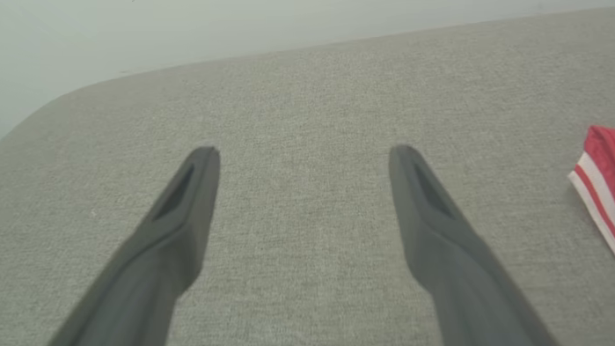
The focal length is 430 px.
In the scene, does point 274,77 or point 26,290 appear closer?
point 26,290

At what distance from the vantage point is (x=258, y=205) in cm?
27.2

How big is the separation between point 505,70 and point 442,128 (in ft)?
0.313

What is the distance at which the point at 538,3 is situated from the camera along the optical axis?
1.897 ft

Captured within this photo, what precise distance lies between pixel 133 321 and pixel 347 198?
200 mm

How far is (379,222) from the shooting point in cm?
24.4

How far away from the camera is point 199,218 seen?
0.292 feet

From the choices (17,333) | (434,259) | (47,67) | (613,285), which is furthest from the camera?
(47,67)

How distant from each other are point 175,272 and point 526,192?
8.46 inches

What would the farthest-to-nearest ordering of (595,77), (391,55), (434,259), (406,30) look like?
1. (406,30)
2. (391,55)
3. (595,77)
4. (434,259)

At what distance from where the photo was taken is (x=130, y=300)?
0.070 m

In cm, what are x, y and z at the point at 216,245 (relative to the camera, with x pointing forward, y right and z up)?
(25.4, -5.2, -4.1)

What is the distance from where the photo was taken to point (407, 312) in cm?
20.4

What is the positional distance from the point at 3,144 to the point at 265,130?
30.2 centimetres

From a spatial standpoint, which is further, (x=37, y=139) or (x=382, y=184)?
(x=37, y=139)

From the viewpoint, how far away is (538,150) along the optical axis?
0.848 feet

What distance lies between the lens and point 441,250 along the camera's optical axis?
8.0cm

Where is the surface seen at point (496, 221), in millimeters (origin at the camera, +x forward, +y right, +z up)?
(229, 101, -26)

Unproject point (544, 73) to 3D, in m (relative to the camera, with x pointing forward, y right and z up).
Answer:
(0.323, 0.186, 0.078)

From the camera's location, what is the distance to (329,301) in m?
0.215

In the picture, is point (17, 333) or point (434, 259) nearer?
point (434, 259)

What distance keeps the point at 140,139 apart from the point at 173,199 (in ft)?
0.989
